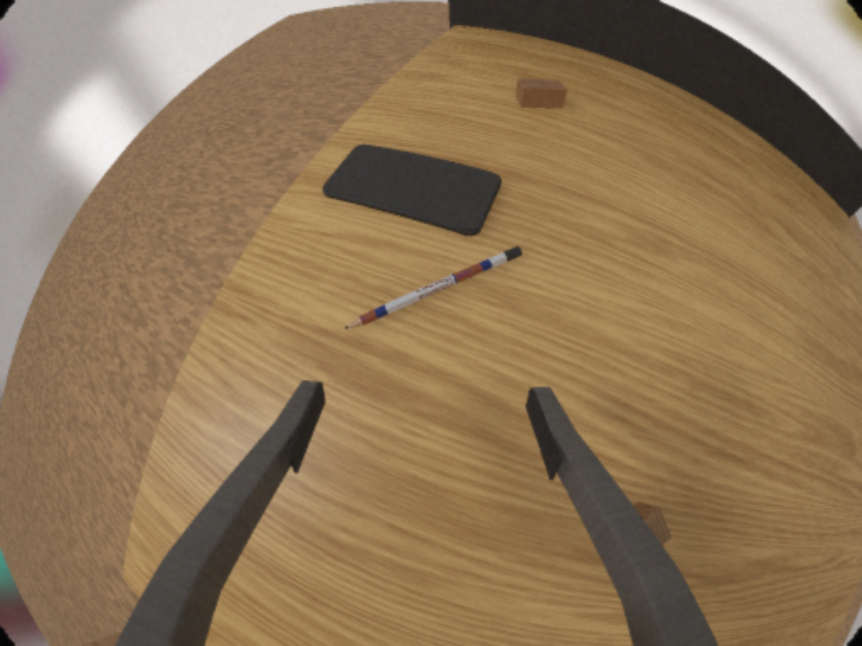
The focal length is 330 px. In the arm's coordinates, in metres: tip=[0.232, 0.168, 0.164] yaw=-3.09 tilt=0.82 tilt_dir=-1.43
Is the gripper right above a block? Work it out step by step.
Block: at (541, 93)
Spot straight below the gripper: (436, 413)
Offset right in the picture ≈ 0.111 m
Offset up in the picture ≈ 0.321 m
Picture right, in the arm's axes = (cos(yaw), sin(yaw)) = (cos(-3.09), sin(-3.09)) = (-0.999, -0.052)
Picture up, in the arm's axes = (-sin(yaw), cos(yaw)) = (0.052, -0.999)
Move = offset right × picture right + offset up × picture up = 0.111 × (-0.999, -0.052) + 0.321 × (0.052, -0.999) = (-0.094, -0.326) m
New position = tip + move = (0.232, 0.168) + (-0.094, -0.326) = (0.138, -0.158) m
Distance to move = √((-0.094)² + (-0.326)²) = 0.339 m
Lined up (within 0.02 m)? 0.339 ≥ 0.02, so no
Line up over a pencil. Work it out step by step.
Pencil: at (435, 286)
Spot straight below the gripper: (436, 413)
Offset right in the picture ≈ -0.002 m
Offset up in the picture ≈ 0.083 m
Picture right, in the arm's axes = (cos(yaw), sin(yaw)) = (cos(-3.09), sin(-3.09)) = (-0.999, -0.052)
Picture up, in the arm's axes = (-sin(yaw), cos(yaw)) = (0.052, -0.999)
Move = offset right × picture right + offset up × picture up = -0.002 × (-0.999, -0.052) + 0.083 × (0.052, -0.999) = (0.006, -0.083) m
New position = tip + move = (0.232, 0.168) + (0.006, -0.083) = (0.238, 0.085) m
Distance to move = √(0.006² + (-0.083)²) = 0.083 m
Lined up before moving (within 0.02 m)? 0.083 ≥ 0.02, so no
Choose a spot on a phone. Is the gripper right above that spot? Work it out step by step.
Phone: at (416, 187)
Spot straight below the gripper: (436, 413)
Offset right in the picture ≈ -0.019 m
Offset up in the picture ≈ 0.176 m
Picture right, in the arm's axes = (cos(yaw), sin(yaw)) = (cos(-3.09), sin(-3.09)) = (-0.999, -0.052)
Picture up, in the arm's axes = (-sin(yaw), cos(yaw)) = (0.052, -0.999)
Move = offset right × picture right + offset up × picture up = -0.019 × (-0.999, -0.052) + 0.176 × (0.052, -0.999) = (0.028, -0.175) m
New position = tip + move = (0.232, 0.168) + (0.028, -0.175) = (0.260, -0.007) m
Distance to move = √(0.028² + (-0.175)²) = 0.177 m
Lined up (within 0.02 m)? 0.177 ≥ 0.02, so no
